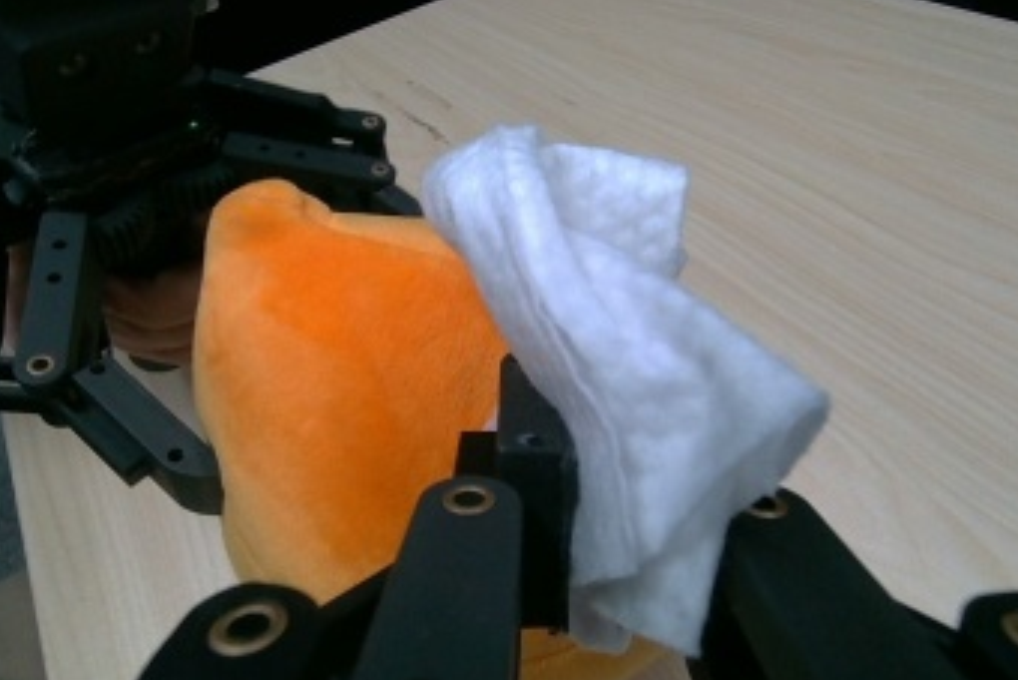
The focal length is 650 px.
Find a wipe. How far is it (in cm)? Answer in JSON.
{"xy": [696, 414], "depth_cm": 6.8}
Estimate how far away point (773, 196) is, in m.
0.320
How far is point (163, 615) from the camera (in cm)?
21.3
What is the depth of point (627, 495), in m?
0.068
